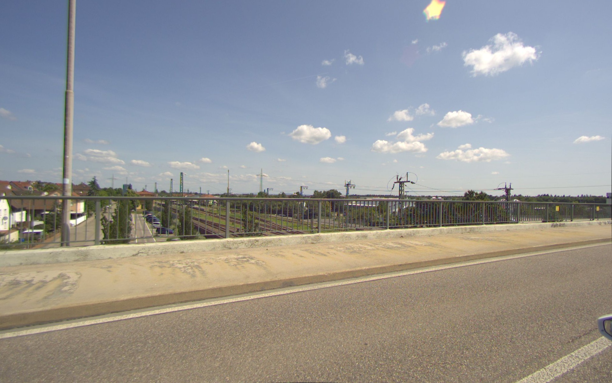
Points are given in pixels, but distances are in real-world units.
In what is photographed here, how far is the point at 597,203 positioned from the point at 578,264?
15.1 m

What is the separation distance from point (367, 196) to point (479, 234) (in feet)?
13.6

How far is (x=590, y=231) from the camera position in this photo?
12014 mm

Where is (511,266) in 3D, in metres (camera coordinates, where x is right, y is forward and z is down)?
(4.25, 6.57, 1.46)

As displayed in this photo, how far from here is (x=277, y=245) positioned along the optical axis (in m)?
7.55

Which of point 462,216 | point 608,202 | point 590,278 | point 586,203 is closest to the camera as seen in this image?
point 590,278

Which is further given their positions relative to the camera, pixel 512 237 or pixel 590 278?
pixel 512 237

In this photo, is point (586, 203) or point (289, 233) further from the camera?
point (586, 203)

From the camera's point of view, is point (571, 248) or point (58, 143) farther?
point (571, 248)

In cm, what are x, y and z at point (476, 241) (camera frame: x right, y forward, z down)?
(477, 889, 130)

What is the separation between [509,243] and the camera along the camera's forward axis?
865 cm

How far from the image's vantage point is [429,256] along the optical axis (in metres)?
6.80

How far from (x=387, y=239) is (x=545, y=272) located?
3.61 metres

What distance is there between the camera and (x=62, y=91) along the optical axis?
588 cm

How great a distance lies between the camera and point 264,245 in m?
7.38

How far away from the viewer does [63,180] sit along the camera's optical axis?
19.5ft

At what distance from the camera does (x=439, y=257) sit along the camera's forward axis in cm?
690

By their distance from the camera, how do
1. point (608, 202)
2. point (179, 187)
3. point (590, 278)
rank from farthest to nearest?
point (179, 187) → point (608, 202) → point (590, 278)

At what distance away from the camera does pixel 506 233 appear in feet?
35.6

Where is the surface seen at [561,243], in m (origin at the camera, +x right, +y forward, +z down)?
(7.94, 9.84, 1.49)

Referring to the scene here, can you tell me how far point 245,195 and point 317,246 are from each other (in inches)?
82.3

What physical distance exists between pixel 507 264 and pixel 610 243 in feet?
20.9

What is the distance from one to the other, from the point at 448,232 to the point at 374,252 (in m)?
4.89
